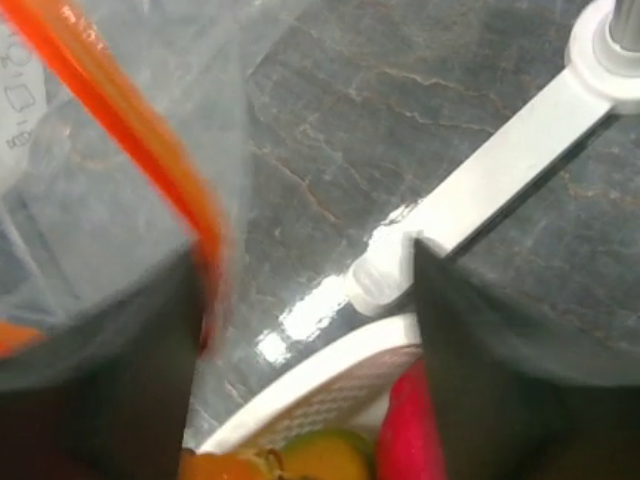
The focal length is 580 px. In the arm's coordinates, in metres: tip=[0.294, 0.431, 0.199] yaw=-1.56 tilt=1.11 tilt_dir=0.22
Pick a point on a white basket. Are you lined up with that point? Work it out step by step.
White basket: at (341, 385)
Spot straight below the gripper: (442, 270)
Error right in the image ≈ -0.033 m
Error up in the image ≈ -0.051 m
Image right, in the arm's axes = (cos(yaw), sin(yaw)) = (cos(-1.56), sin(-1.56)) = (0.011, -1.000)
Image up, in the arm's axes = (-sin(yaw), cos(yaw)) = (1.000, 0.011)
Move = error right × image right + error up × image up = -0.033 × (0.011, -1.000) + (-0.051) × (1.000, 0.011) = (-0.051, 0.032) m
Goal = tip + move = (0.294, 0.431) + (-0.051, 0.032) = (0.243, 0.463) m
Length of the move = √((-0.051)² + 0.032²) = 0.060 m
Lined up (within 0.02 m)? 0.060 ≥ 0.02, so no
